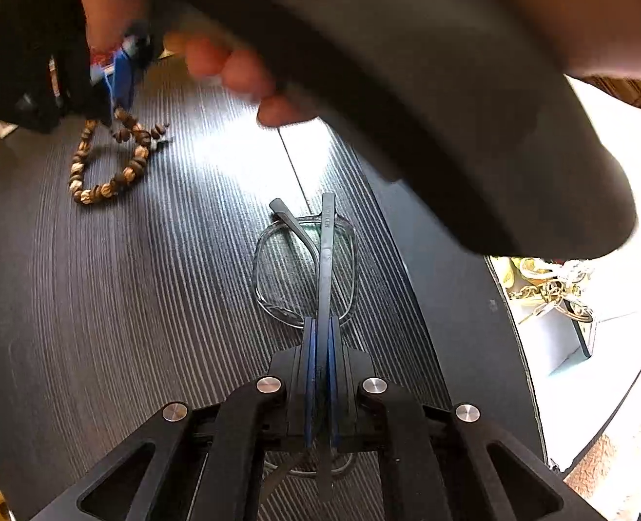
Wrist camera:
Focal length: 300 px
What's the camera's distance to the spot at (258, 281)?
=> 5.6 in
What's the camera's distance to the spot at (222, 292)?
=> 5.4 in
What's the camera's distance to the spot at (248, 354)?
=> 5.1 in
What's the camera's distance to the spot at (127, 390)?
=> 4.6 in
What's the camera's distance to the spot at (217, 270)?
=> 5.6 in
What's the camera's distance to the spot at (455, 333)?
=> 5.6 in
